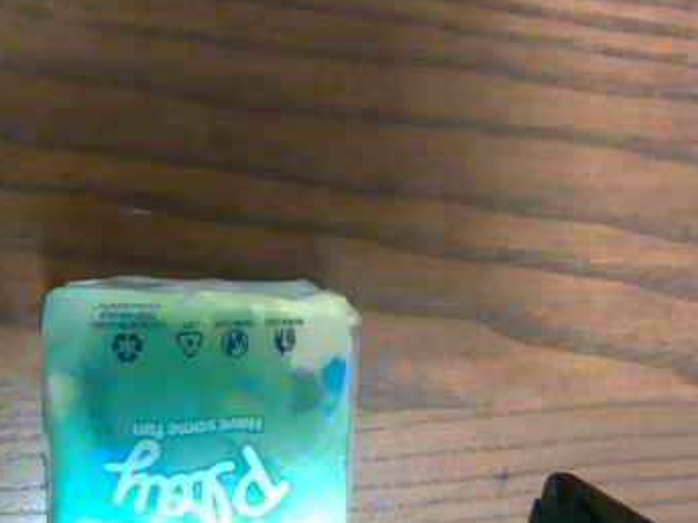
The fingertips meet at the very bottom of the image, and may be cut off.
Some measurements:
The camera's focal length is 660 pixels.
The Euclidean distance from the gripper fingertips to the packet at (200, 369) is 2 cm.
